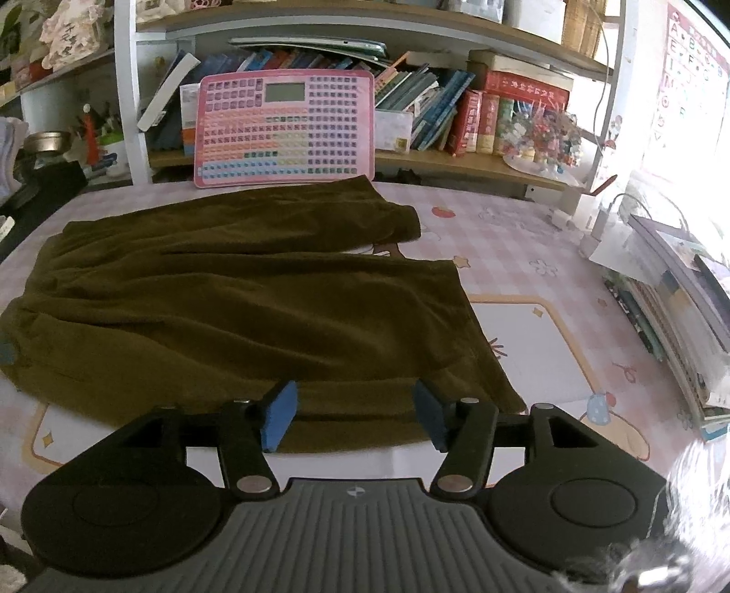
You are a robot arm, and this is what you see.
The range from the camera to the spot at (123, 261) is 30.2 centimeters.
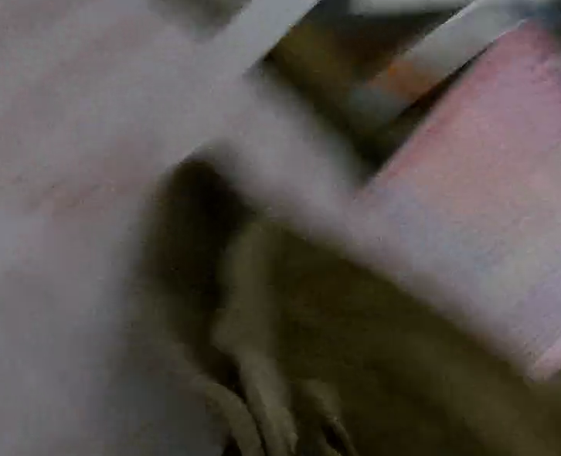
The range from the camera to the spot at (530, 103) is 46.7 centimeters.
